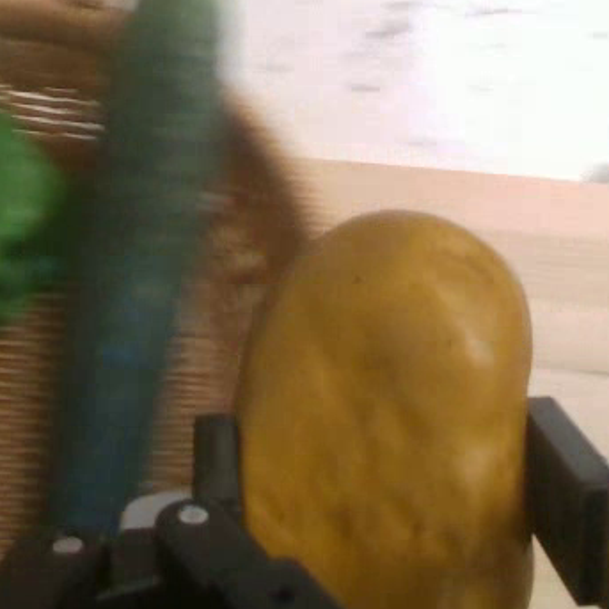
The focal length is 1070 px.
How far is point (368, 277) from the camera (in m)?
0.171
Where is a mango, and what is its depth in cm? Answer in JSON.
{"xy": [389, 418], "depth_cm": 16.4}
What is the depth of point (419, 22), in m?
0.400
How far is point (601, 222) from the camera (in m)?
0.382
